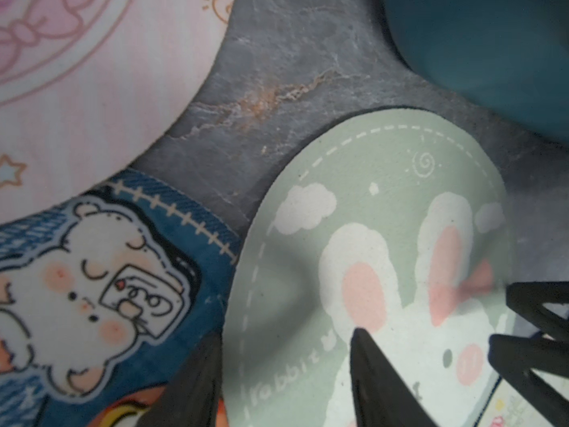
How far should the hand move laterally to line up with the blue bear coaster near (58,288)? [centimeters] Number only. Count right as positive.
-6.6

